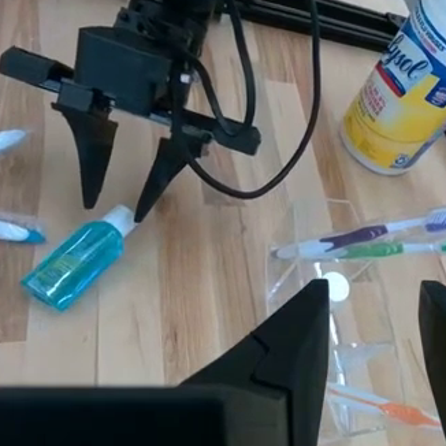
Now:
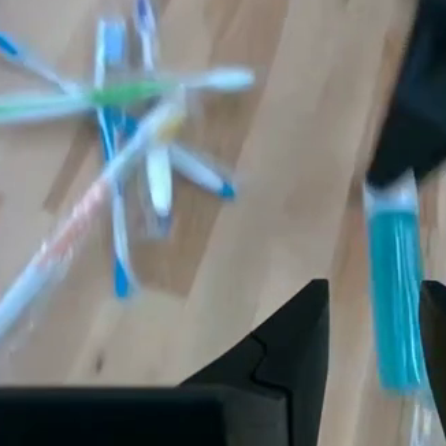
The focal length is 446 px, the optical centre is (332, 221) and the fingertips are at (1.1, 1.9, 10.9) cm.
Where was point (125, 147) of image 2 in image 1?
out of view
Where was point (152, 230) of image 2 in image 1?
out of view
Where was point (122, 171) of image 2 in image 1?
out of view
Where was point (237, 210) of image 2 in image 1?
[49, 249]
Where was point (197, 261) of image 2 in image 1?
[26, 303]
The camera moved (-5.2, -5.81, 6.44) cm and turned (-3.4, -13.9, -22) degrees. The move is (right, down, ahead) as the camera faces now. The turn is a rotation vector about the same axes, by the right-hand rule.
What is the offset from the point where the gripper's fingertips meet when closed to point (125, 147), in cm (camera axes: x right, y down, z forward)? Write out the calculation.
Match in image 1: out of view, so can't triangulate
Depth by eye ≈ 27.2 cm
Right of the camera = (x - centre x) × depth / focal length = (125 - 332) × 27.2 / 446 = -12.6 cm
Down from the camera = (y - centre y) × depth / focal length = (147 - 221) × 27.2 / 446 = -4.5 cm
Offset = (right, down, depth) - fingertips = (-12.6, -4.5, 27.2) - (1.1, 1.9, 10.9) = (-13.7, -6.4, 16.3) cm
Would the fingertips close on that exact spot? no
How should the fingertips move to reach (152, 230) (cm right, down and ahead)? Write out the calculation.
Match in image 1: out of view, so can't triangulate
Depth by eye ≈ 26.7 cm
Right of the camera = (x - centre x) × depth / focal length = (152 - 332) × 26.7 / 446 = -10.8 cm
Down from the camera = (y - centre y) × depth / focal length = (230 - 221) × 26.7 / 446 = 0.5 cm
Offset = (right, down, depth) - fingertips = (-10.8, 0.5, 26.7) - (1.1, 1.9, 10.9) = (-11.9, -1.4, 15.8) cm
Would the fingertips close on that exact spot? no
